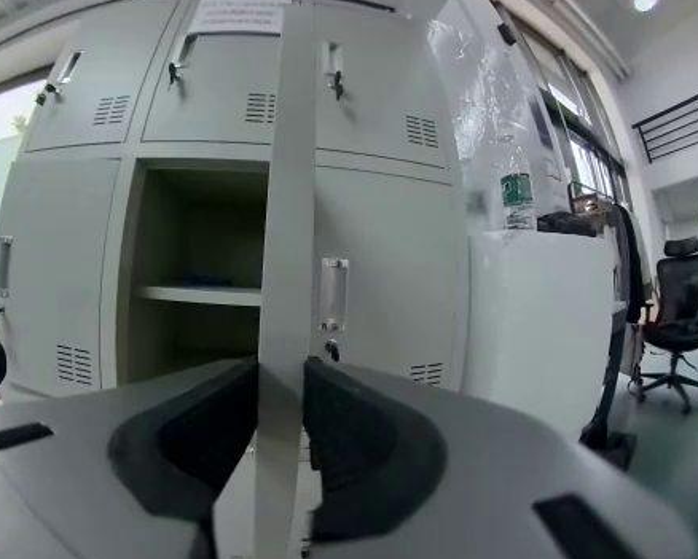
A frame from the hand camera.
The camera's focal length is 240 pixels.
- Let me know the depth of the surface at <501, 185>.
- Approx. 47.3 cm
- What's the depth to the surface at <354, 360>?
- Approx. 36.7 cm
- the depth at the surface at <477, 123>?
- Approx. 46.7 cm
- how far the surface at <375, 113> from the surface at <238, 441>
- Approx. 47.4 cm
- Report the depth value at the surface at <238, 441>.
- Approx. 8.5 cm
